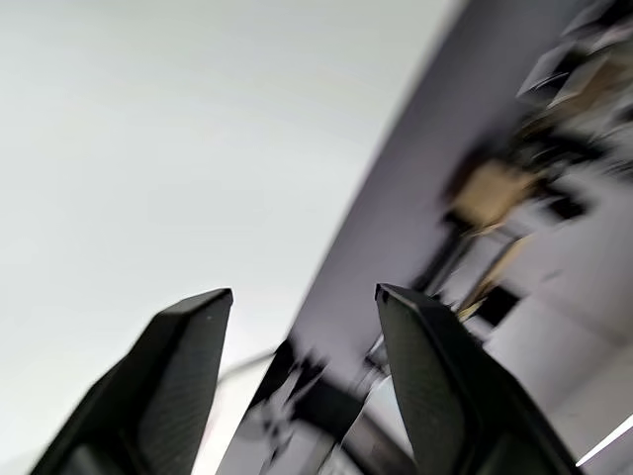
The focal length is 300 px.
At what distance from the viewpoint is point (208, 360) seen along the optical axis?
0.280 feet

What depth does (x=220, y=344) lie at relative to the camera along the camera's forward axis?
97mm

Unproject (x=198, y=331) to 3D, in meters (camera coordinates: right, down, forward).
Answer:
(-0.030, 0.018, 0.077)

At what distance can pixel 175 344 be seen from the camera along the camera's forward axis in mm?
65

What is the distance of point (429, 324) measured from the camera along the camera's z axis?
0.221 ft

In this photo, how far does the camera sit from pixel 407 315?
0.245 feet

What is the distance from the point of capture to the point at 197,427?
0.076m

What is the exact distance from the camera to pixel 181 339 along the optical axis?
0.067 meters

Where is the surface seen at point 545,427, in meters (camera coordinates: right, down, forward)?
(0.040, 0.029, 0.051)

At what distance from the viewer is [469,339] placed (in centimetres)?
6.4

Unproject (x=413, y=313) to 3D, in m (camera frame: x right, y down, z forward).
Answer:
(0.024, 0.013, 0.072)

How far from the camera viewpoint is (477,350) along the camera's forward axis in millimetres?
62
